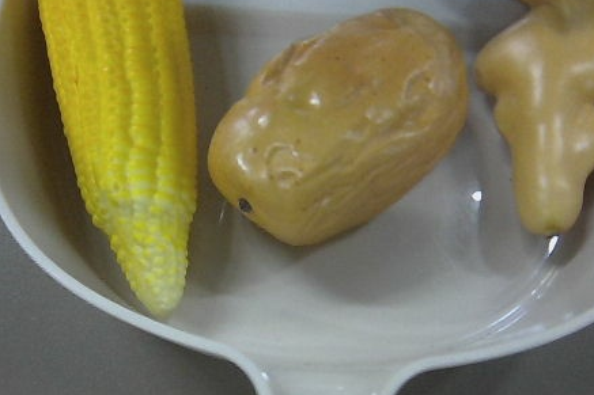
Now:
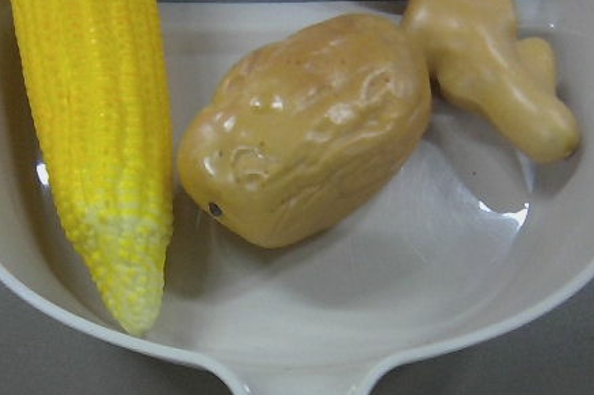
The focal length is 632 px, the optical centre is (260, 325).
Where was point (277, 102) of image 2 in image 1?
moved
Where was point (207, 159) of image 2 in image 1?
moved
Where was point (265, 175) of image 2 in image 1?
moved
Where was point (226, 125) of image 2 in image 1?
moved
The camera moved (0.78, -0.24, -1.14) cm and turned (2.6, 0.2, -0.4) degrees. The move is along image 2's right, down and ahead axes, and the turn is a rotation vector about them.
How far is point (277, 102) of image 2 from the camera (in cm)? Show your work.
In image 1: it moved, so can't triangulate
Estimated depth ~ 20.3 cm
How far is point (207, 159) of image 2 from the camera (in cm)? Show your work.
In image 1: it moved, so can't triangulate
Estimated depth ~ 20.7 cm
